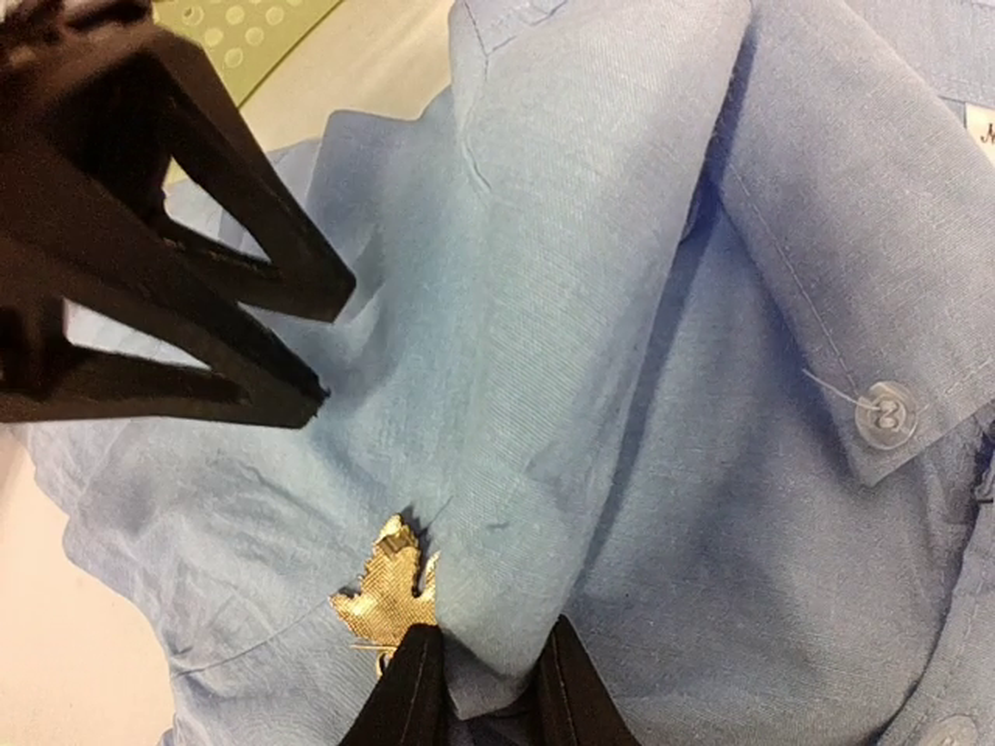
From the camera's view, to reach the small gold leaf-shaped brooch at column 389, row 605, which way must the clothing at column 672, row 224 travel horizontally?
Answer:
left
Which direction on screen, down or up, brings the clothing at column 672, row 224 to the small gold leaf-shaped brooch at column 389, row 605?
Answer:
down
